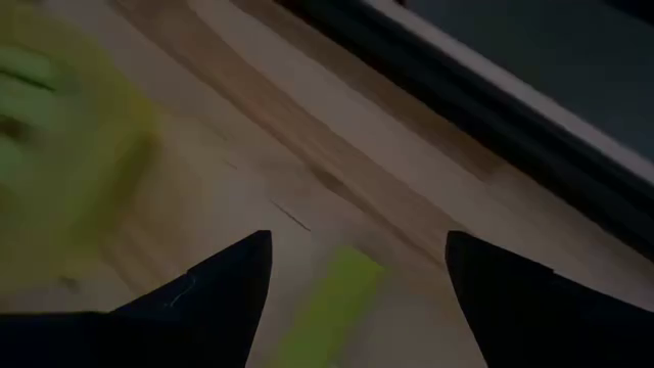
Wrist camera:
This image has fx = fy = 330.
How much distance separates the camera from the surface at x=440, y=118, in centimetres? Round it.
18 cm
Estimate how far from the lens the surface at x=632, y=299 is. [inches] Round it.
6 in
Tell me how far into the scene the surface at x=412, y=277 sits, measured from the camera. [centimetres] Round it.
16 cm
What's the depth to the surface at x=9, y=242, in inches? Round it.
7 in
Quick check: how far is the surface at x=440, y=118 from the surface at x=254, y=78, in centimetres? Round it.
11 cm
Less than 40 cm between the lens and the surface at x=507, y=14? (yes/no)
yes
